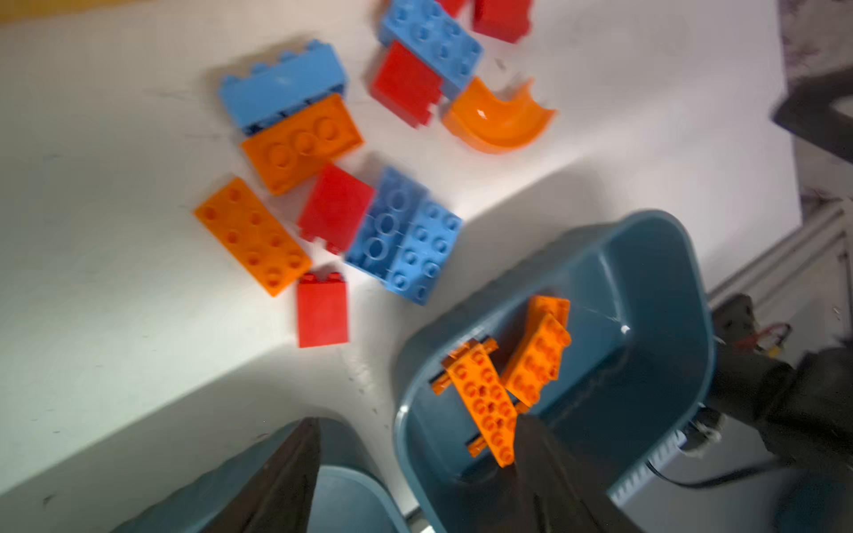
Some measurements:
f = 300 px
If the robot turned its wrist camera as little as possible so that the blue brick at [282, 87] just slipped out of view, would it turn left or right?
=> Right.
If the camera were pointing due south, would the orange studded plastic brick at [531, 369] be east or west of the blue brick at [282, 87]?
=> West.
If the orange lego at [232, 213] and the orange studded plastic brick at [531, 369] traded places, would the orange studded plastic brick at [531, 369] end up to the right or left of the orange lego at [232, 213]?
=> Left.
